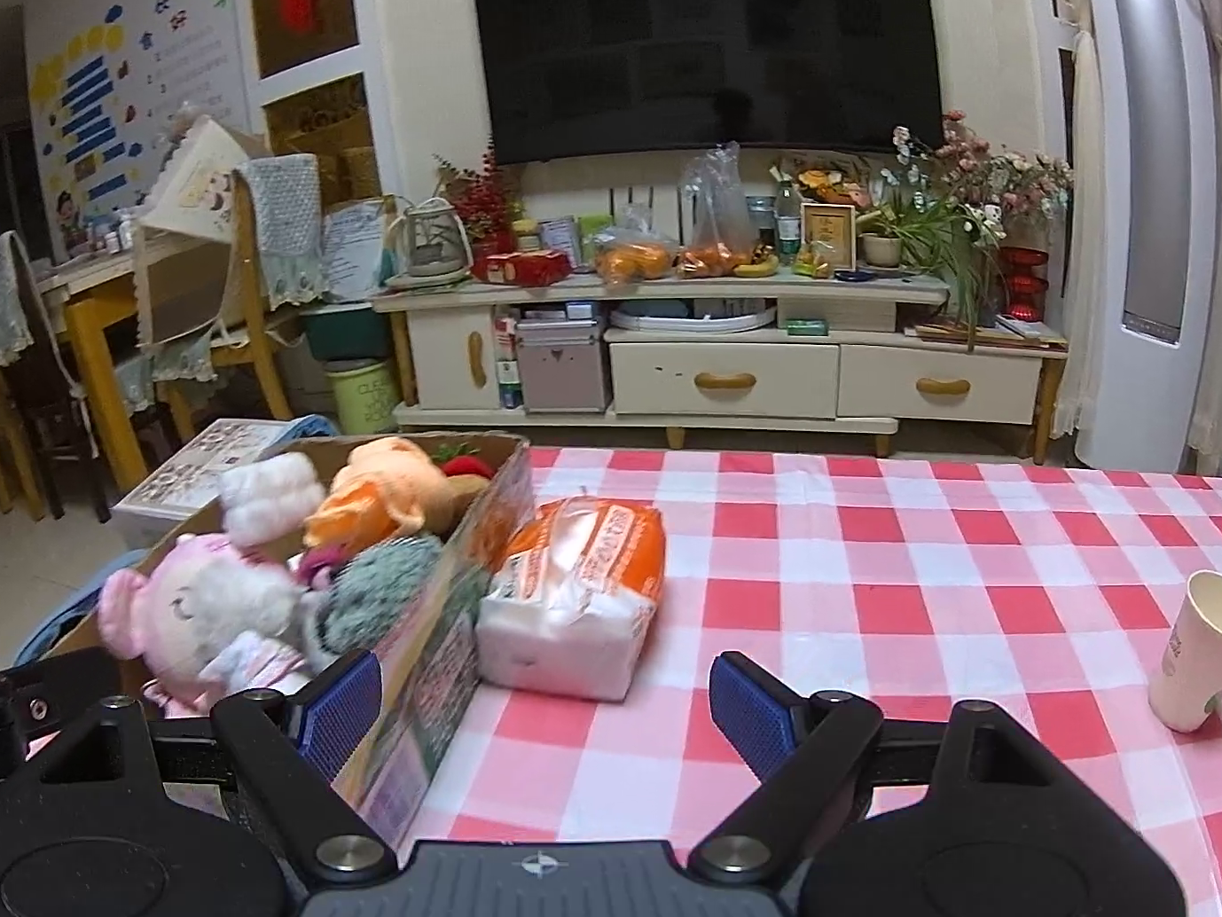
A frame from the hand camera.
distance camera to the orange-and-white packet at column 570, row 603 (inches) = 12.9
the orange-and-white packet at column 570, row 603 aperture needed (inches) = 3.5
